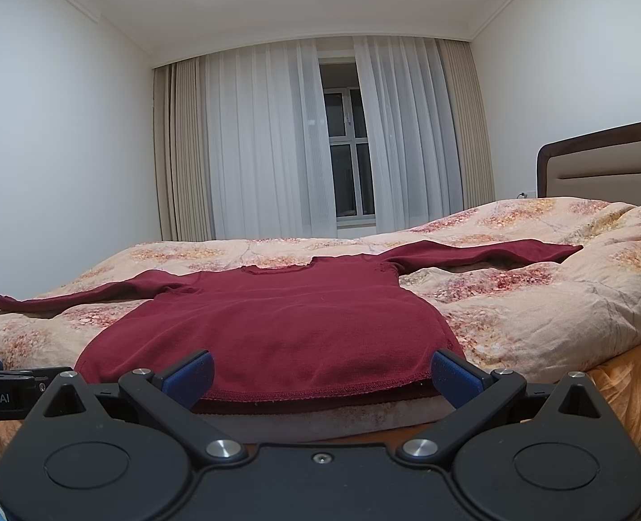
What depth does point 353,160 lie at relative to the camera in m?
3.699

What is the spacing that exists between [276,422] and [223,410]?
0.046 metres

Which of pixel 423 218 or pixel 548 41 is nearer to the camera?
pixel 548 41

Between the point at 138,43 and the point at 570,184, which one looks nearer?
the point at 570,184

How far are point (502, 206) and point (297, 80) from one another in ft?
8.297

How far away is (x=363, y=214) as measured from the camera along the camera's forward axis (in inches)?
148.14

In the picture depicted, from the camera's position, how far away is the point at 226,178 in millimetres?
2961

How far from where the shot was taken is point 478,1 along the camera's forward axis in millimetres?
2127

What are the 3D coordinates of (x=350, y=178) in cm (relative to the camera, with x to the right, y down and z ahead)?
(34.1, -92.2, 372.4)

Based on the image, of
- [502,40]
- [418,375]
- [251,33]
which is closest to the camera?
[418,375]

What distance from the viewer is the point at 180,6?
1.989 meters

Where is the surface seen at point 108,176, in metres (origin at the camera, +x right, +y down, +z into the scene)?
(-1.566, -0.630, 2.079)

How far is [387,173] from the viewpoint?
2.966 m

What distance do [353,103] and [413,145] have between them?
111.6 cm

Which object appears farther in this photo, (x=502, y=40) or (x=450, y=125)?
(x=450, y=125)

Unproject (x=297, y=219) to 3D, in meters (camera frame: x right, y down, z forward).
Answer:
(-0.204, -0.369, 3.008)

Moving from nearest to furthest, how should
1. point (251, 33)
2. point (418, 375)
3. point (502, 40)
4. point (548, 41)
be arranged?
point (418, 375) → point (548, 41) → point (502, 40) → point (251, 33)

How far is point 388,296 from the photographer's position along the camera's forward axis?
1.391 ft

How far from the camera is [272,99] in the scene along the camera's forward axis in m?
2.873

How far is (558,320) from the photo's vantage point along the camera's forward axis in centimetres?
28.4

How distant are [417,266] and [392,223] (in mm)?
2499

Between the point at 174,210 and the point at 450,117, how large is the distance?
2.789 m

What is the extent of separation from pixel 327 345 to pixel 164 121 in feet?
10.725
